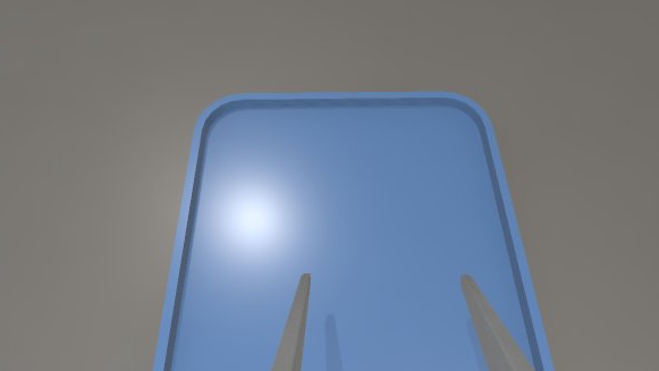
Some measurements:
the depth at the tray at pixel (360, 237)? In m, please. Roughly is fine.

0.19 m

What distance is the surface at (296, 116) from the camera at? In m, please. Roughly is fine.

0.22 m

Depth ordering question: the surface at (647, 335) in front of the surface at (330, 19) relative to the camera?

Yep

